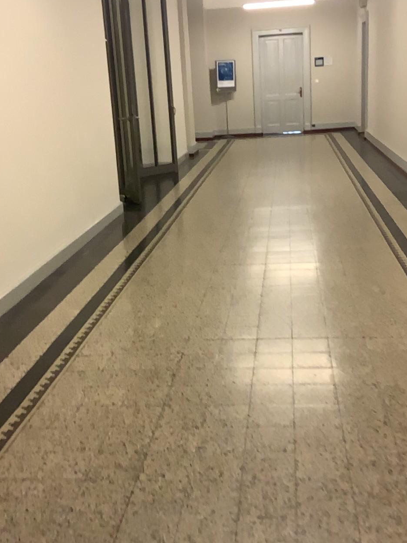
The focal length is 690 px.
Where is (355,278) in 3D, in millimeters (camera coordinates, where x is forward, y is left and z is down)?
(4826, -1062, 44)

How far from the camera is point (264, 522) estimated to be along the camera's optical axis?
2.37 meters

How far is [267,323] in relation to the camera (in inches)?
163

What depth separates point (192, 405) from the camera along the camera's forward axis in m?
3.21

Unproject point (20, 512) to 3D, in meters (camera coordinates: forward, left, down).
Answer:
(2.49, 0.65, 0.85)

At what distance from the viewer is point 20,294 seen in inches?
196

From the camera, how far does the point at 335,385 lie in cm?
332

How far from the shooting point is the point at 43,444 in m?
2.94

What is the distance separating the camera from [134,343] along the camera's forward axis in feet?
13.0

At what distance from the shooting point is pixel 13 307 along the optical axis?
4749 mm

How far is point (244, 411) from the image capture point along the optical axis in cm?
312

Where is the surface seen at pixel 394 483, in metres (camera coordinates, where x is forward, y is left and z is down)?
(2.53, -0.69, 0.76)

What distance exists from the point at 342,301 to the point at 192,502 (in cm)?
224
